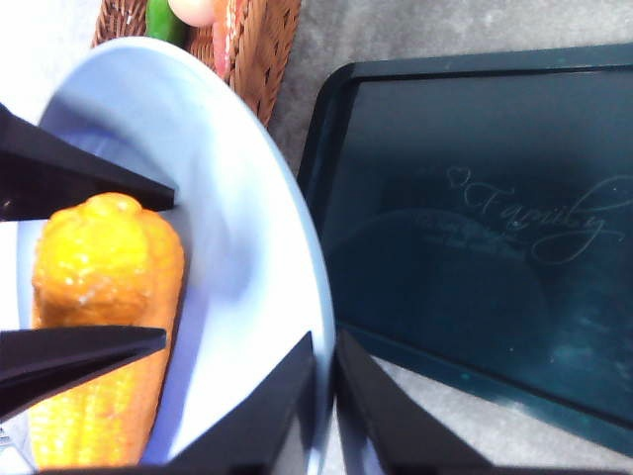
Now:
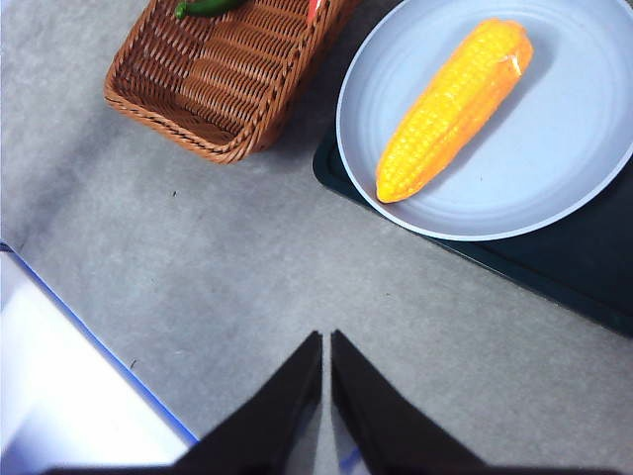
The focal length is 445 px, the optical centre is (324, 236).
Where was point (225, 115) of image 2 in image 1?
hidden
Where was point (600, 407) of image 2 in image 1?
out of view
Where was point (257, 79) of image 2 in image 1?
hidden
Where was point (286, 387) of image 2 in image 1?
on the gripper
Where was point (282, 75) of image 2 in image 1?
hidden
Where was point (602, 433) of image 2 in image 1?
out of view
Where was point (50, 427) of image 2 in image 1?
out of view
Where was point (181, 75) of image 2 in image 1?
hidden
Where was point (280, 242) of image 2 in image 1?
hidden
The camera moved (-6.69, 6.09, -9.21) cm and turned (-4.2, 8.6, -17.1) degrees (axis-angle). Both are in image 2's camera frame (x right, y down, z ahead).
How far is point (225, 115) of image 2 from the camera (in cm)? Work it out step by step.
Same point in image 1: hidden, so can't triangulate
Depth by eye ≈ 40.5 cm
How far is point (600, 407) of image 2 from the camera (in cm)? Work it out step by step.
Same point in image 1: out of view, so can't triangulate
Depth by eye ≈ 24.9 cm
